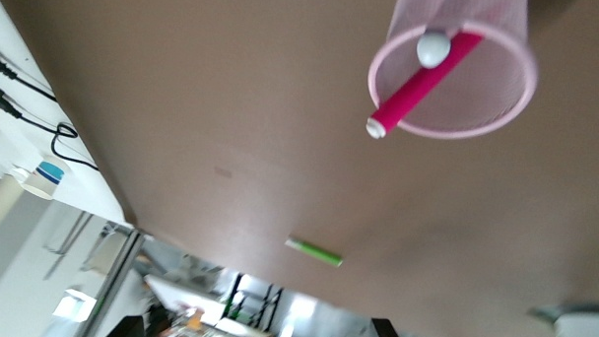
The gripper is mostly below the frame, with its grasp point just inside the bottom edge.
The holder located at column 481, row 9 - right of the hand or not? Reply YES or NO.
YES
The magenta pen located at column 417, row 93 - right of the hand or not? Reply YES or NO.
YES
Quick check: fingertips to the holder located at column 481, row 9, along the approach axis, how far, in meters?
0.05 meters
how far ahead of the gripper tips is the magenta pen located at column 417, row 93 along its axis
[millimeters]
58 millimeters
